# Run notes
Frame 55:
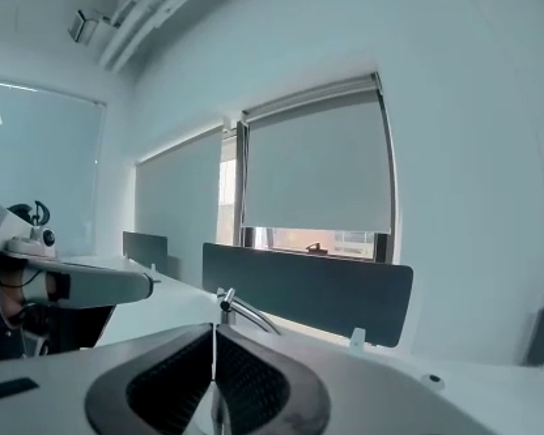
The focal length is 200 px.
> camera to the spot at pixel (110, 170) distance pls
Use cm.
150.9cm.
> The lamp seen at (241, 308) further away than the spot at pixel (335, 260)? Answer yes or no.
No.
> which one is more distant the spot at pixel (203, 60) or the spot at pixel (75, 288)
The spot at pixel (203, 60).
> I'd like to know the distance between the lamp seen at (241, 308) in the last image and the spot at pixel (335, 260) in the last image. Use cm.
43.3cm.
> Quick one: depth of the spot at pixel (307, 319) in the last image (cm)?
62.8cm.
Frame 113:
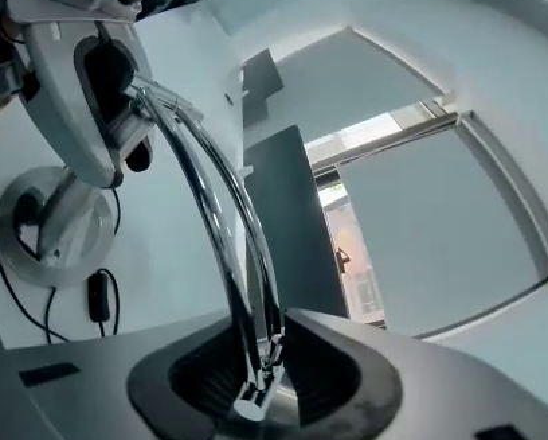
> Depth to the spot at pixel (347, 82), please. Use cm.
97.4cm.
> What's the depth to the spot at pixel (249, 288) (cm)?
52.0cm.
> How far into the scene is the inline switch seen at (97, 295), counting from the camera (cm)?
20.4cm.
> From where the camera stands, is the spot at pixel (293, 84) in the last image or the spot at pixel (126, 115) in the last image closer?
The spot at pixel (126, 115) in the last image.
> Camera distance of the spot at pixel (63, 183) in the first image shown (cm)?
114.1cm.
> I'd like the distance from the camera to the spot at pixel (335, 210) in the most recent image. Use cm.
114.1cm.
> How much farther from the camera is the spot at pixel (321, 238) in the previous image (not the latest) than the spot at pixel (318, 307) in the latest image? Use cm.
78.7cm.
